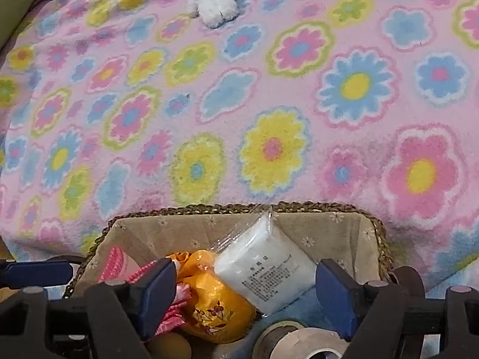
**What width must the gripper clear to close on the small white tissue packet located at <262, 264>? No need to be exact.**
6 centimeters

